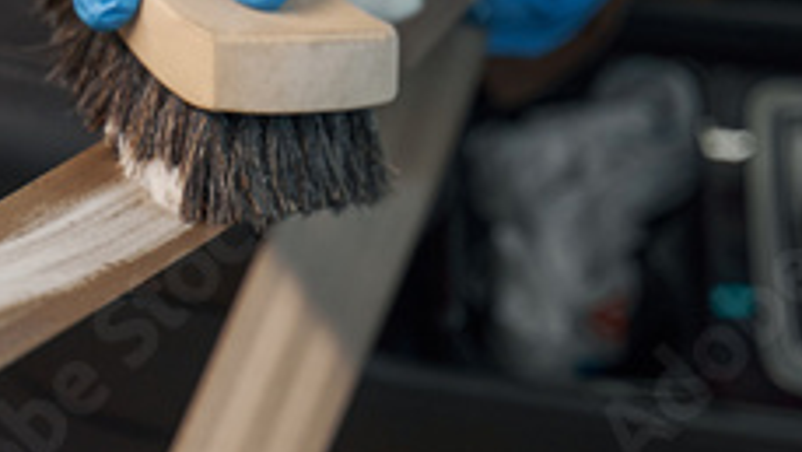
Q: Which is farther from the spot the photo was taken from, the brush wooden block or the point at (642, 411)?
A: The point at (642, 411).
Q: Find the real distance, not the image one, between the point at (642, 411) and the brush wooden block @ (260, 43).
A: 253 mm.
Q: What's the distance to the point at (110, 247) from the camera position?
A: 575 mm.
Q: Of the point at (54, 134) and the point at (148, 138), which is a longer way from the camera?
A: The point at (54, 134).
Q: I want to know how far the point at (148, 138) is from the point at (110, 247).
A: 31 mm.
